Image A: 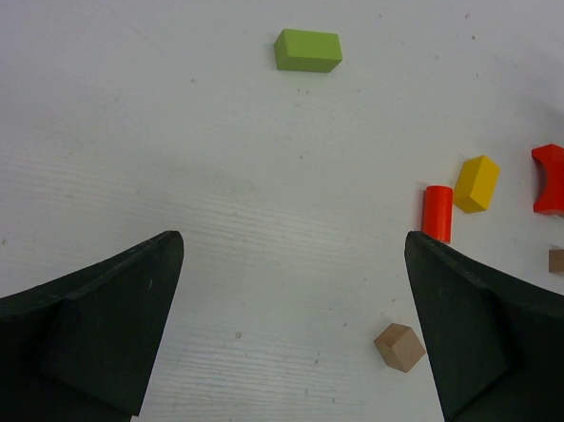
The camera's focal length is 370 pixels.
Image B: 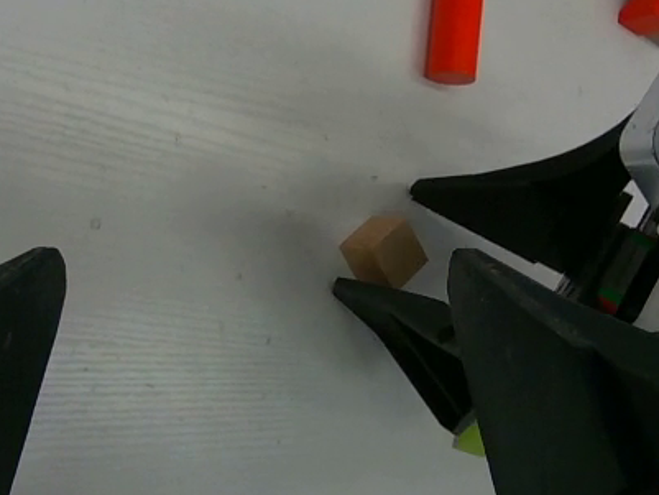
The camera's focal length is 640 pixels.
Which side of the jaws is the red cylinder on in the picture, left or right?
right
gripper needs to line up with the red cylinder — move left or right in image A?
right
